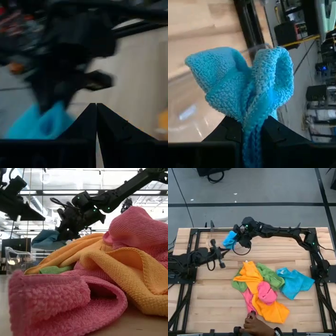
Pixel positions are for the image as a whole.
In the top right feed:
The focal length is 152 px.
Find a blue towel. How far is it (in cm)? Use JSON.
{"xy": [249, 122], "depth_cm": 7.8}
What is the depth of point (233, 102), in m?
0.087
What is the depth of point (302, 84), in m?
3.932
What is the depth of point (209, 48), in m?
0.293
